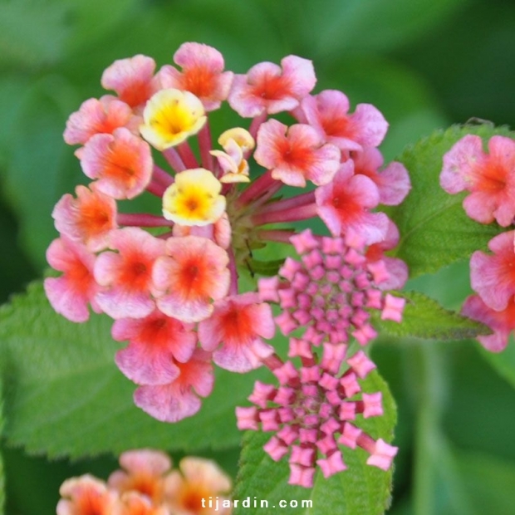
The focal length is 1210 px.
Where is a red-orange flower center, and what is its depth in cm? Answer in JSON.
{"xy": [272, 88], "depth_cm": 13.6}
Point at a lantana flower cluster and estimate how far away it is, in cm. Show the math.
Position in the image: (228, 235)
Endpoints: (138, 56), (384, 468)
Size in pixels = sqrt((384 - 138)^2 + (468 - 56)^2) = 480 px
True size ≈ 5.2 cm
Distance = focal length * true size / size in pixels = 1210 * 5.2 / 480 = 13.1 cm
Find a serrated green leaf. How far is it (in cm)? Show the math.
Position in the image: (323, 492)
Endpoints: (233, 497), (391, 438)
Size in pixels = sqrt((391 - 233)^2 + (497 - 438)^2) = 169 px
True size ≈ 1.9 cm
Distance = focal length * true size / size in pixels = 1210 * 1.9 / 169 = 13.6 cm
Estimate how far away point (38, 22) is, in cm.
19.6
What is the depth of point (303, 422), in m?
0.125
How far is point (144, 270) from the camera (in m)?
0.129
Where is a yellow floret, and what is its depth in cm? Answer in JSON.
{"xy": [171, 118], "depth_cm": 12.9}
